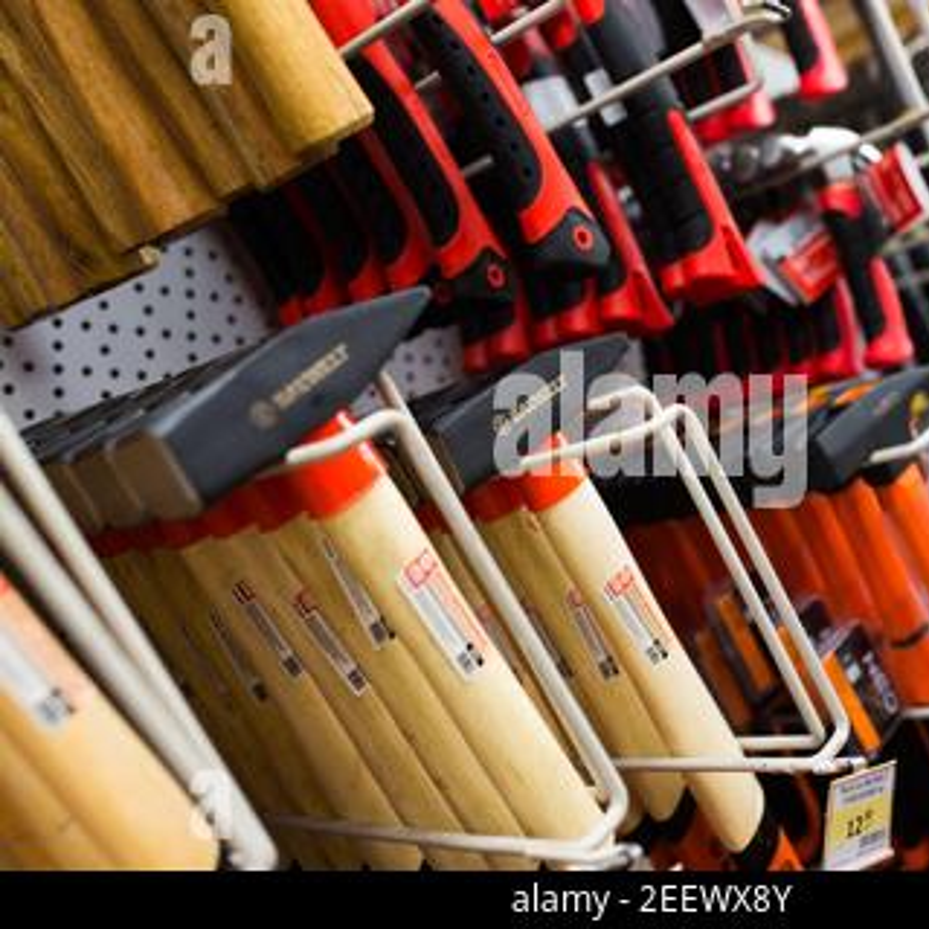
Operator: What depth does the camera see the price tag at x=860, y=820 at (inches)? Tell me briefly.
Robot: I'd estimate 38.1 inches.
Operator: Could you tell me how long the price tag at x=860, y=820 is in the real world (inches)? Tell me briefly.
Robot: Roughly 2.2 inches.
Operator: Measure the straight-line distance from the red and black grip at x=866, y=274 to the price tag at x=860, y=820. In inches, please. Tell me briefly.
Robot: About 15.6 inches apart.
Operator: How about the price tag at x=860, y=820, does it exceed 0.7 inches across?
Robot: Yes
